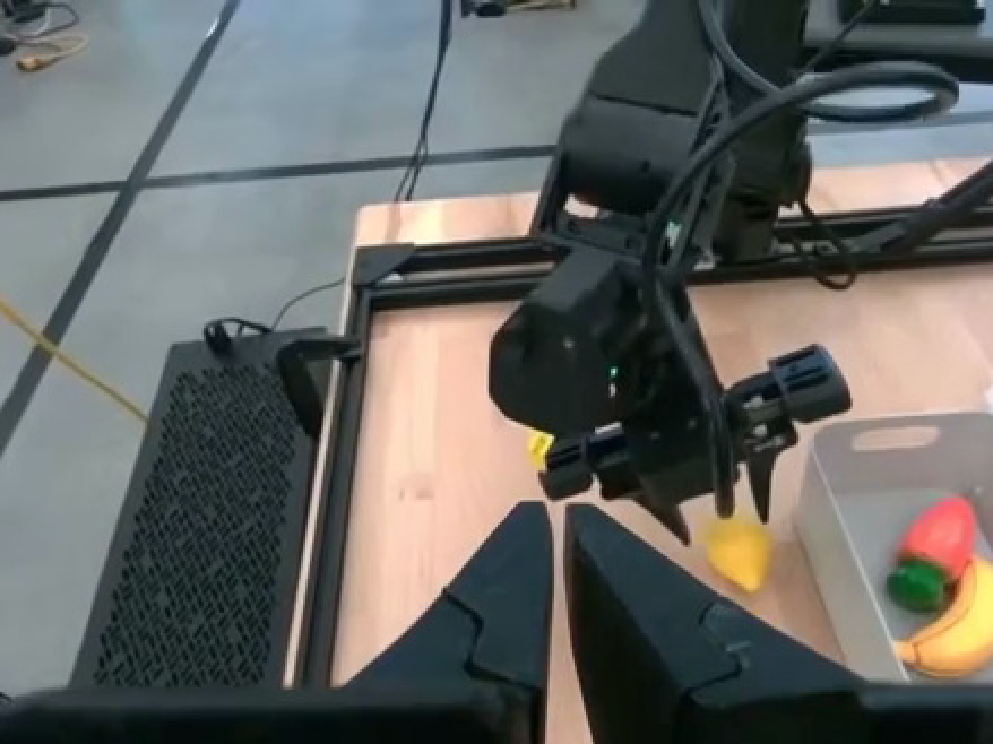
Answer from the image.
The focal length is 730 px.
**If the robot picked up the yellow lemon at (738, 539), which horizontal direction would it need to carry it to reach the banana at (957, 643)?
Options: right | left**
right

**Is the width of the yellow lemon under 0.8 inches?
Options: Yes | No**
No

